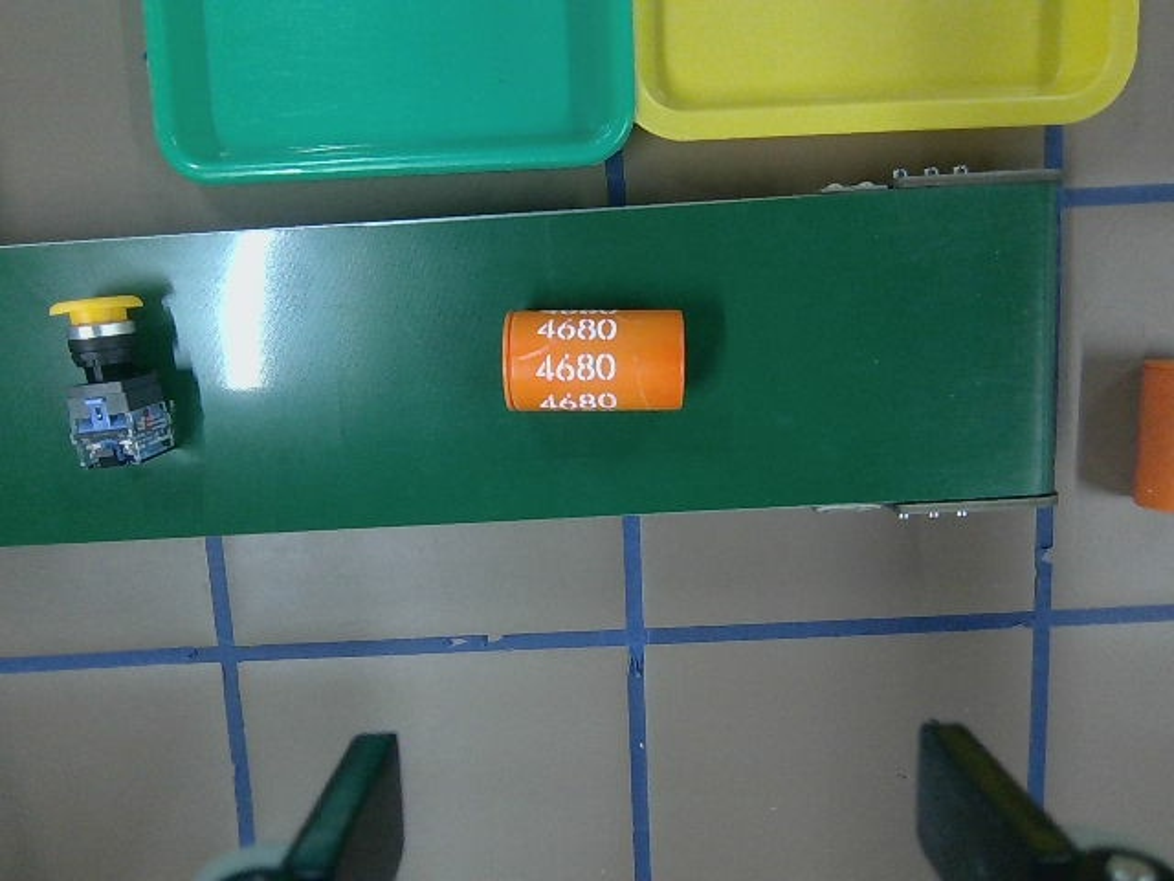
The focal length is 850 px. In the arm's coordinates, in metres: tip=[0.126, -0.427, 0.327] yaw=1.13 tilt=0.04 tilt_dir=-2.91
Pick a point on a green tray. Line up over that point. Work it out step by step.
Green tray: pixel (870, 331)
Where the gripper would land: (630, 515)
Gap right in the picture ~ 0.117 m
Gap up in the picture ~ 0.087 m
Picture right, in the arm's axes = (cos(yaw), sin(yaw)) = (cos(1.13), sin(1.13)) = (0.427, 0.904)
Picture up, in the arm's axes = (-sin(yaw), cos(yaw)) = (-0.904, 0.427)
Move = gap right * picture right + gap up * picture up = 0.117 * (0.427, 0.904) + 0.087 * (-0.904, 0.427) = (-0.029, 0.143) m
Goal = tip + move = (0.126, -0.427) + (-0.029, 0.143) = (0.097, -0.284) m
Length of the move = sqrt((-0.029)**2 + 0.143**2) = 0.146 m
Lined up before moving (within 0.02 m)? 0.146 >= 0.02, so no
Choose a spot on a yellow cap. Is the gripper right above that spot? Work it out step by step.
Yellow cap: pixel (99, 311)
Where the gripper would land: (630, 515)
Gap right in the picture ~ -0.247 m
Gap up in the picture ~ 0.106 m
Picture right, in the arm's axes = (cos(yaw), sin(yaw)) = (cos(1.13), sin(1.13)) = (0.427, 0.904)
Picture up, in the arm's axes = (-sin(yaw), cos(yaw)) = (-0.904, 0.427)
Move = gap right * picture right + gap up * picture up = -0.247 * (0.427, 0.904) + 0.106 * (-0.904, 0.427) = (-0.201, -0.178) m
Goal = tip + move = (0.126, -0.427) + (-0.201, -0.178) = (-0.075, -0.605) m
Length of the move = sqrt((-0.201)**2 + (-0.178)**2) = 0.268 m
Lined up (within 0.02 m)? 0.268 >= 0.02, so no
